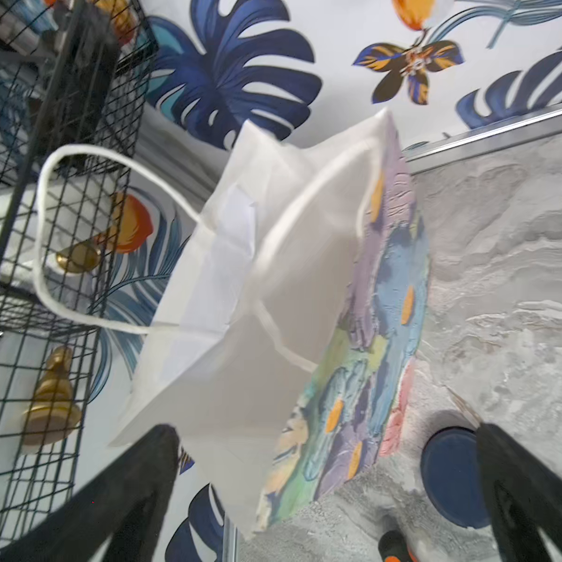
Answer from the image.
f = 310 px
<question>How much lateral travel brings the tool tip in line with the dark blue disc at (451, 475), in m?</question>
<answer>0.123 to the right</answer>
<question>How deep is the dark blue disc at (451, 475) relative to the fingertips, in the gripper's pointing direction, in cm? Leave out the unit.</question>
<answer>12.8</answer>
